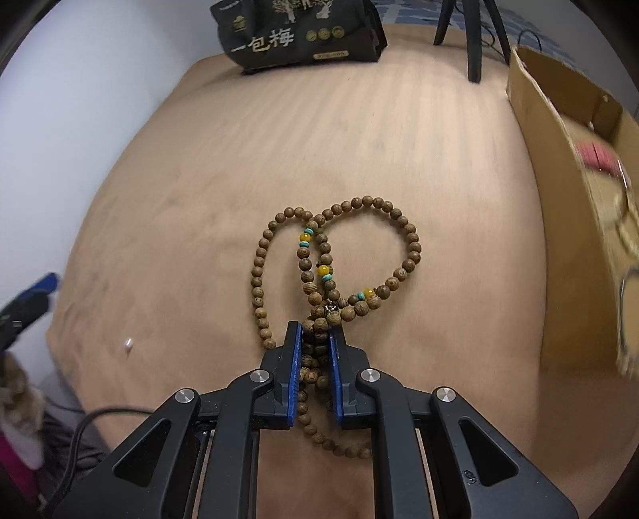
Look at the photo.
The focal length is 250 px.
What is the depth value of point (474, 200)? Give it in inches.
That's 4.8 in.
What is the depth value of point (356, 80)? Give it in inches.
Around 8.0 in.
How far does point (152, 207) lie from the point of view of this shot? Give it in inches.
The camera is 8.8 in from point (152, 207).
